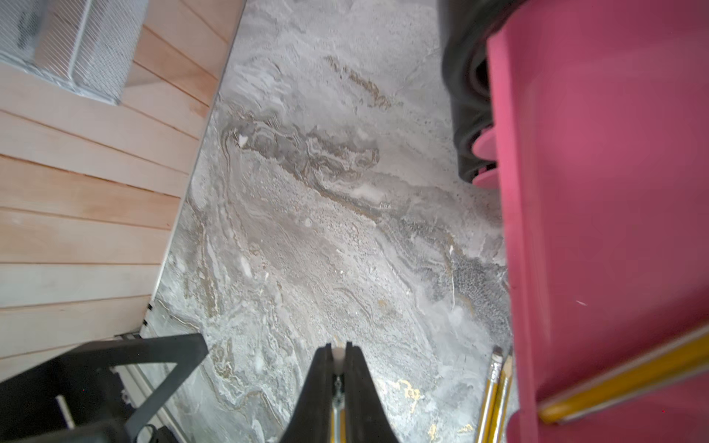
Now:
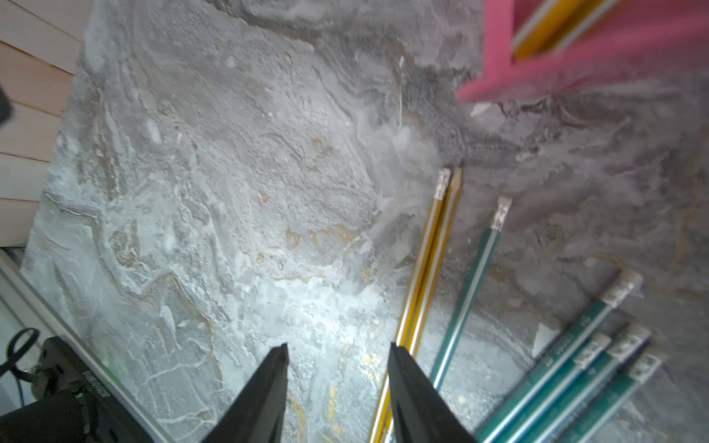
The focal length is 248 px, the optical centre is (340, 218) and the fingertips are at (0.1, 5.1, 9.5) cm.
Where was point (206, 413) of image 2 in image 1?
out of view
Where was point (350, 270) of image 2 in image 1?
[418, 425]
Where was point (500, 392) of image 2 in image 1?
out of view
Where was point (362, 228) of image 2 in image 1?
[426, 388]
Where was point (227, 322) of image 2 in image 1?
out of view
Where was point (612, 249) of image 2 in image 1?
out of view
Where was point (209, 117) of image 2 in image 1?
[290, 264]
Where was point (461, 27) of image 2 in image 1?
[501, 231]
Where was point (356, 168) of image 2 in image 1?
[417, 334]
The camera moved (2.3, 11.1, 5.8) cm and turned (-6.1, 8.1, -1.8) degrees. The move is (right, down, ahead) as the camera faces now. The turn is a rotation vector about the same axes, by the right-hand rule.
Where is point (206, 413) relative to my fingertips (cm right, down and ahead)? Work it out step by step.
Same point in image 1: out of view, so can't triangulate
Depth by eye ≈ 22.0 cm
Right of the camera ≈ -11.8 cm
Down from the camera ≈ 16.2 cm
From the fingertips = (right, down, depth) − fingertips = (-11.8, 16.2, 22.0) − (0.1, 5.1, 9.5) = (-11.9, 11.1, 12.5) cm
Between the fingers? no
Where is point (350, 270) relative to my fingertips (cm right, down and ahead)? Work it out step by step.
Same point in image 1: (418, 425)
Lens distortion: small, but non-square pixels can throw off triangulation
Depth by eye ≈ 18.4 cm
Right of the camera ≈ 0.8 cm
Down from the camera ≈ 3.6 cm
From the fingertips = (right, down, depth) − fingertips = (0.8, 3.6, 18.4) − (0.1, 5.1, 9.5) = (0.7, -1.5, 8.9) cm
Between the fingers? no
